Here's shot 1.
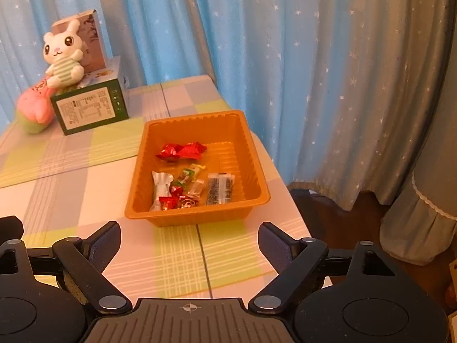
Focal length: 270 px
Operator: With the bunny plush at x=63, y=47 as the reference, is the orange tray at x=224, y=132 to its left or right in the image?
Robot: right
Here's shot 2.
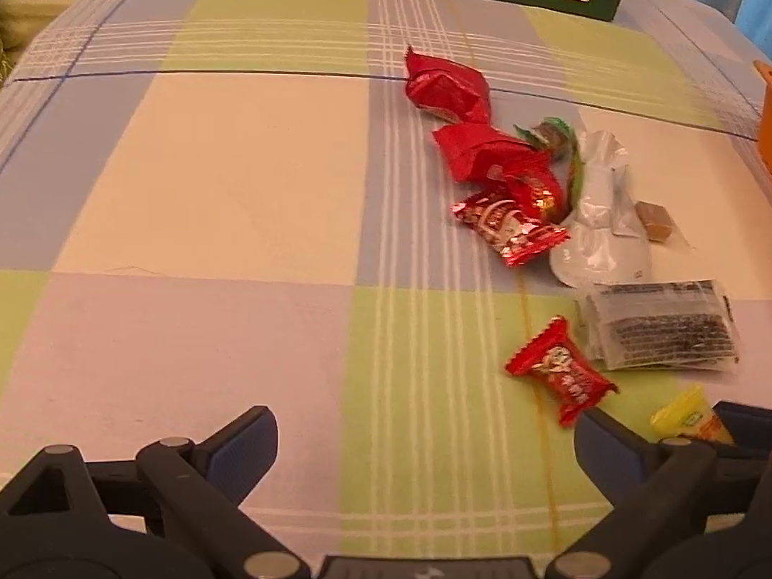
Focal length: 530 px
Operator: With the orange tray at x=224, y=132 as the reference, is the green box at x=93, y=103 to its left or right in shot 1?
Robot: left
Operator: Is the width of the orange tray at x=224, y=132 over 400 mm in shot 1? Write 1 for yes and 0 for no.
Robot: 0
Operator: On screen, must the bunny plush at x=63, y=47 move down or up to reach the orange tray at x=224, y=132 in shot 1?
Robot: down
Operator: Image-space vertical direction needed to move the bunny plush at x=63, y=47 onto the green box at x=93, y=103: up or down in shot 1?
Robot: down
